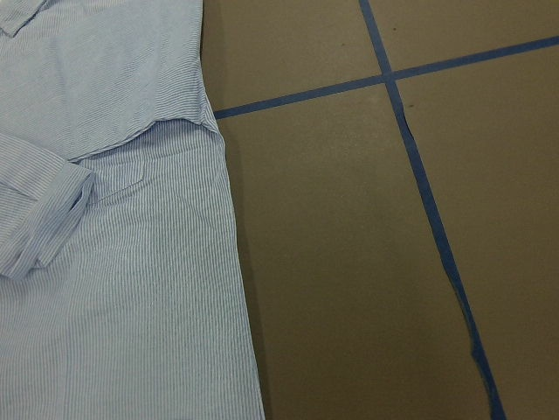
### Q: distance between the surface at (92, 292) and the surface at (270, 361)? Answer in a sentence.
The vector from the surface at (92, 292) to the surface at (270, 361) has a length of 6.3 inches.

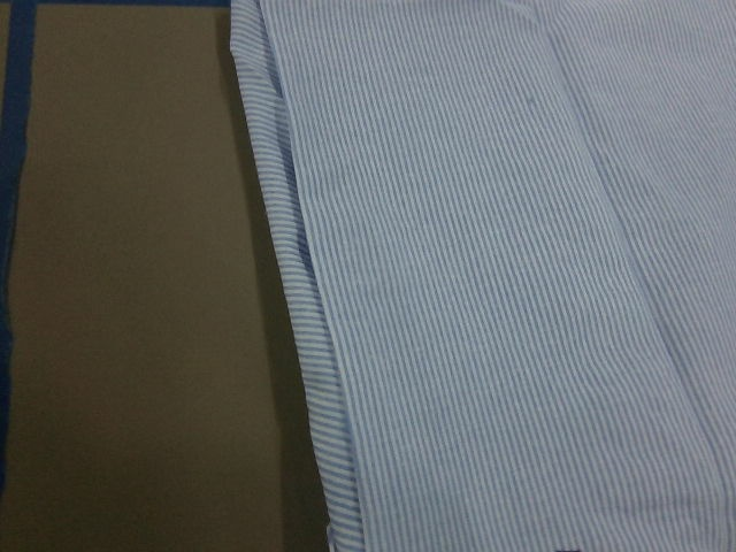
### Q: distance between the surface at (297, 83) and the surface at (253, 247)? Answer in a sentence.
The vector from the surface at (297, 83) to the surface at (253, 247) has a length of 2.7 inches.

